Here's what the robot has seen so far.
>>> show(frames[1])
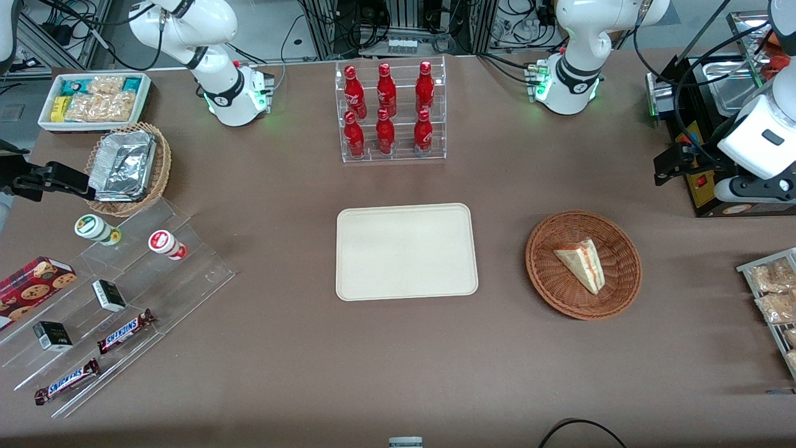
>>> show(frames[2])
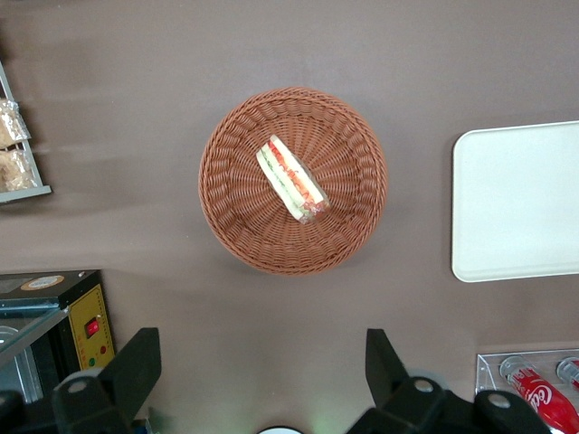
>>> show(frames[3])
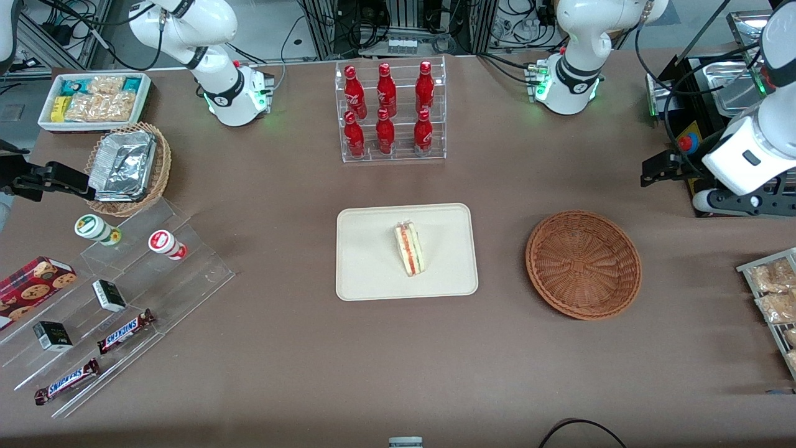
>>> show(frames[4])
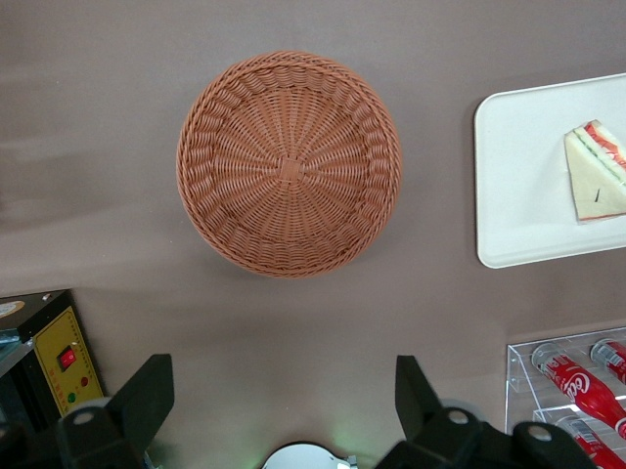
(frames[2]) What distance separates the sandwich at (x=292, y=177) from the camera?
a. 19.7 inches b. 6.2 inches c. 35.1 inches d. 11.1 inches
a
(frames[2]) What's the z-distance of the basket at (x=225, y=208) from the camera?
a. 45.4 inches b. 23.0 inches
b
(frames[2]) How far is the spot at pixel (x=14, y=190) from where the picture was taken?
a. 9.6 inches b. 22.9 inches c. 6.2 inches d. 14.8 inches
b
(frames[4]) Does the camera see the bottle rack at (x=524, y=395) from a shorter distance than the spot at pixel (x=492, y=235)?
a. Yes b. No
b
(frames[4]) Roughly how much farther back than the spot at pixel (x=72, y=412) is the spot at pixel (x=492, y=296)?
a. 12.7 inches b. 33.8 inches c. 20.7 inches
c
